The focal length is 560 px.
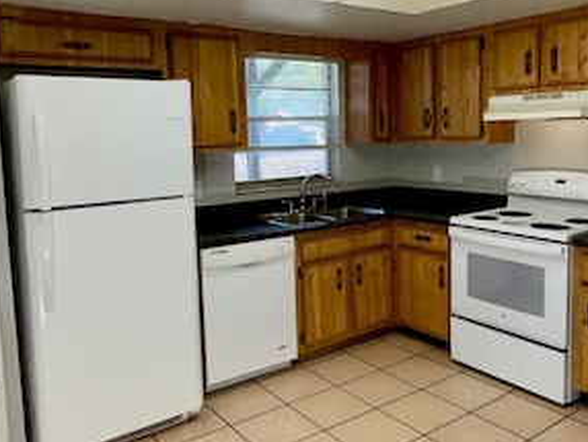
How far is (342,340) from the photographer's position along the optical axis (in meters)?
3.80

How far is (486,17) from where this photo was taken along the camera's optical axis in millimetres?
3311

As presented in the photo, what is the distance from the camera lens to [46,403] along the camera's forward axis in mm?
2626

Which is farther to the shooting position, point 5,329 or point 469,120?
point 469,120

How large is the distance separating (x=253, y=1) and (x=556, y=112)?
1809 millimetres

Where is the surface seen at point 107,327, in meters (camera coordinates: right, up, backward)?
(-0.85, -0.48, -2.70)

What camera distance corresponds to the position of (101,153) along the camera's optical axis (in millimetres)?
2572

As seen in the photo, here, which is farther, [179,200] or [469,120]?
[469,120]

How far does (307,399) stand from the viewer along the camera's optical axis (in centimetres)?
322

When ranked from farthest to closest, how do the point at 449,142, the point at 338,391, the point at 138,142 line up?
the point at 449,142 → the point at 338,391 → the point at 138,142

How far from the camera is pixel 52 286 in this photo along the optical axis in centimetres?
253

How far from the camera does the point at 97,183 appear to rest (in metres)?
2.58

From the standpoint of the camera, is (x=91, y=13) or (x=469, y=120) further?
(x=469, y=120)

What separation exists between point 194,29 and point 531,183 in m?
2.35

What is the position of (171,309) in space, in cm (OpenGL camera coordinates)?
(-59, -43, -286)

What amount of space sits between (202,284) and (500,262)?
170cm

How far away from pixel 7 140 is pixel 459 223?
249 centimetres

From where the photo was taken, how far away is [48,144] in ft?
8.03

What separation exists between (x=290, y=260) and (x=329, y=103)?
1.47 meters

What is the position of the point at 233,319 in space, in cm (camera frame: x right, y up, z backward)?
(-34, -56, -332)

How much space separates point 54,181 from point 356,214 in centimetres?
217

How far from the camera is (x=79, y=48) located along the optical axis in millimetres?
2973

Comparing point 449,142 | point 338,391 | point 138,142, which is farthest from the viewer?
point 449,142
